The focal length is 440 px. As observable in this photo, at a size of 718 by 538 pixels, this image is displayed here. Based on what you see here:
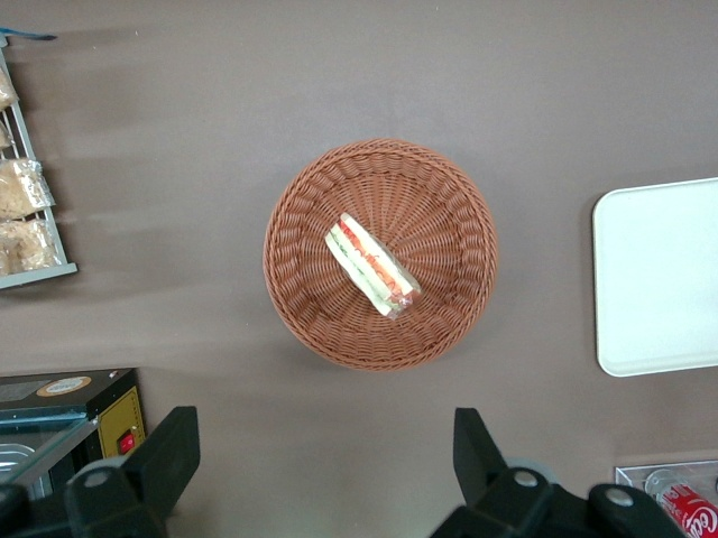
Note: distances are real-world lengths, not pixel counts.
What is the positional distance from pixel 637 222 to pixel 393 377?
1.309 feet

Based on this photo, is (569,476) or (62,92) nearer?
(62,92)

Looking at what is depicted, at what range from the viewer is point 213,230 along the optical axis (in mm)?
595

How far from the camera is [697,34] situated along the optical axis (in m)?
0.55

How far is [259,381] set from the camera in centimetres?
63.0

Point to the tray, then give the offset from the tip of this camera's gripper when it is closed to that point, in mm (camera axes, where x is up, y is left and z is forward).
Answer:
(662, 280), offset (44, -431, 439)

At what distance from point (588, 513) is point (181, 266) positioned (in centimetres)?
59.3

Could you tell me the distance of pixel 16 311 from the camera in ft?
2.01

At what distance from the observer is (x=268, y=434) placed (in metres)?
0.64

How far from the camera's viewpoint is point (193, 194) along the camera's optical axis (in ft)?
1.92

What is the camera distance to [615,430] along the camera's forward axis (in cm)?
64.1

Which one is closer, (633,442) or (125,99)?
(125,99)

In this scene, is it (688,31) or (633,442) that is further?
(633,442)

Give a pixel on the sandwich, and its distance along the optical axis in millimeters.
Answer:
[373, 266], 502 millimeters

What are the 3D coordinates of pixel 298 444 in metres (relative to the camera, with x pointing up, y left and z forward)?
(-0.252, 0.094, 0.646)

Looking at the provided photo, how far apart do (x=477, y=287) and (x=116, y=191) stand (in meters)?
0.50

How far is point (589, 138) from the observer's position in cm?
57.4

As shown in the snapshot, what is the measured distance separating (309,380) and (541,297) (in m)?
0.35

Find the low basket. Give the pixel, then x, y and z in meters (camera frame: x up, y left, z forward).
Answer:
(295,302), at (-0.036, 0.088, 0.577)

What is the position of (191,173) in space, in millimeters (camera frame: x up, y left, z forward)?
(137, 229, 582)
